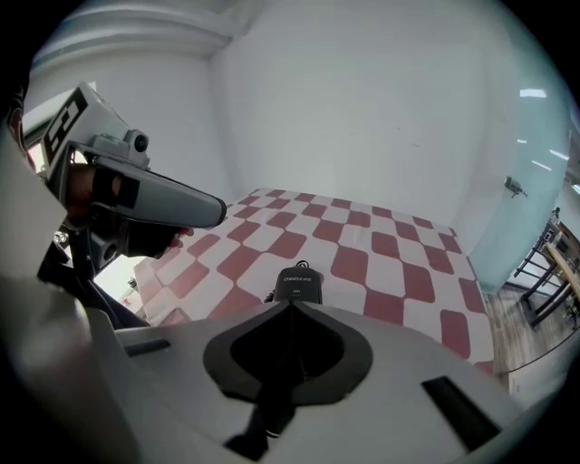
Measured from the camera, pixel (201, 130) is 983 mm away.
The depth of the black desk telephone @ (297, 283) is 158 mm.
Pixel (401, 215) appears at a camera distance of 377 mm.
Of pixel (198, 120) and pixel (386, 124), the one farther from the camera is pixel (198, 120).
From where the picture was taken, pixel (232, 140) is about 1130 mm away.
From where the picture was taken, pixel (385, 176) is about 776 mm away.
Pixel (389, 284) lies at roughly 201 mm from the camera.
